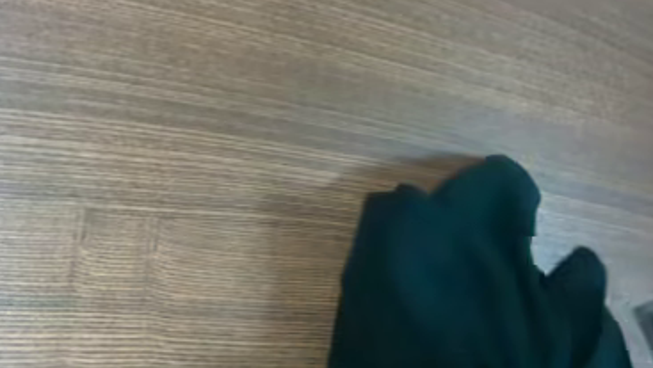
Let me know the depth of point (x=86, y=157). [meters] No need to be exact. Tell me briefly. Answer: Maybe 0.28 metres.
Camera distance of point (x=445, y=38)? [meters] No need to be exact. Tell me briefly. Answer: 0.40 metres.
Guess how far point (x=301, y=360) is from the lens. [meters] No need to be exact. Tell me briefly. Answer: Maybe 0.32 metres.
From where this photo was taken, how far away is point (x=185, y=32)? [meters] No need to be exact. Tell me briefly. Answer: 0.32 metres from the camera.
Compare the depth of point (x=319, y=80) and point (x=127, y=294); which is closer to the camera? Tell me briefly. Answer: Should be point (x=127, y=294).
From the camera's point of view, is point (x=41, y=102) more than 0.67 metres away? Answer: no
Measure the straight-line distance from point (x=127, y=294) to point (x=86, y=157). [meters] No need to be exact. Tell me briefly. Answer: Looks like 0.07 metres.
